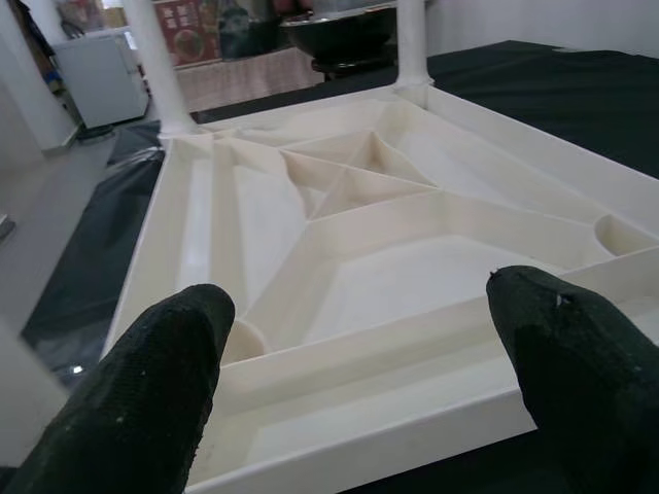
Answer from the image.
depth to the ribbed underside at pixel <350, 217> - 0.270 metres
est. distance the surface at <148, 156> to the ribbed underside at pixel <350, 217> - 0.336 metres
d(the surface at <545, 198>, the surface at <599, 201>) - 0.035 metres
